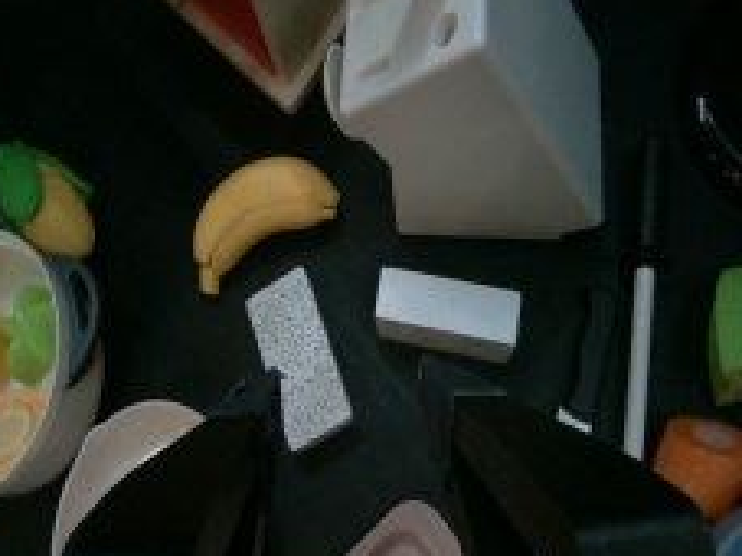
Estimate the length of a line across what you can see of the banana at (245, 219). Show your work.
Physical size ≈ 8.6 cm
Opposite edges: (193, 254), (319, 171)
Size in pixels = √((319 − 193)² + (254 − 171)²) = 151 px
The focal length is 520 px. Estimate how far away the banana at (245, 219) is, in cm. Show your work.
Depth = focal length × physical size / size in pixels = 520 × 8.6 / 151 = 29.6 cm
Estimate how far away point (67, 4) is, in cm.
41.9
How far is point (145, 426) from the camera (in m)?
0.298
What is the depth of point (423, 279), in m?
0.265
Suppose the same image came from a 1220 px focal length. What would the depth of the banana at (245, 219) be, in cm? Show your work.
Depth = focal length × physical size / size in pixels = 1220 × 8.6 / 151 = 69.5 cm
